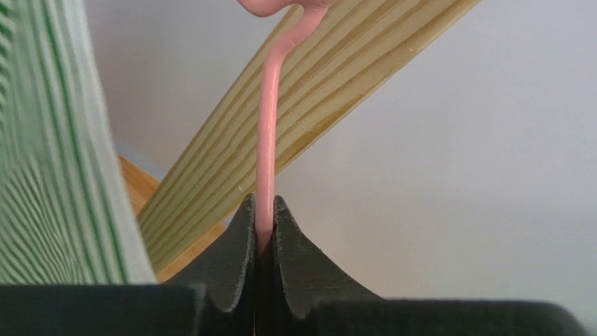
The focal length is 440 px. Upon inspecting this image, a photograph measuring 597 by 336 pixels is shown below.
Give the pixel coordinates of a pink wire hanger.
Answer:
[267, 129]

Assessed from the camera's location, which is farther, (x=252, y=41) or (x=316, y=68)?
(x=252, y=41)

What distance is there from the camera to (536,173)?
0.407 m

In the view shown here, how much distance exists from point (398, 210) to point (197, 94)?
0.829 ft

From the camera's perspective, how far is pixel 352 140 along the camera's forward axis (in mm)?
446

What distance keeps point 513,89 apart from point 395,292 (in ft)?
1.113

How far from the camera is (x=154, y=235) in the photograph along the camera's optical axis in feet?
1.076

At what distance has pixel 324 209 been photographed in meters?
0.532

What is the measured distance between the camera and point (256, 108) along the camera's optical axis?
0.203 meters

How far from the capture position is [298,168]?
497 millimetres

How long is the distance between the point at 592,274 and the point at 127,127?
1.783 ft

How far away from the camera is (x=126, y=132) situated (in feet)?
1.789

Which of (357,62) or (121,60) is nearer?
(357,62)

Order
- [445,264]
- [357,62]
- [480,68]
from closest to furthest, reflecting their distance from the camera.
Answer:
1. [357,62]
2. [480,68]
3. [445,264]

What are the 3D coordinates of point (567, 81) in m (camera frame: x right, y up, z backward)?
(0.202, 0.066, -0.342)

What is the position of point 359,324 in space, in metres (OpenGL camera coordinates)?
(0.004, -0.012, -0.033)

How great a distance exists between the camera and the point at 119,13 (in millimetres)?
420

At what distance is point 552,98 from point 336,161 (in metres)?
0.203
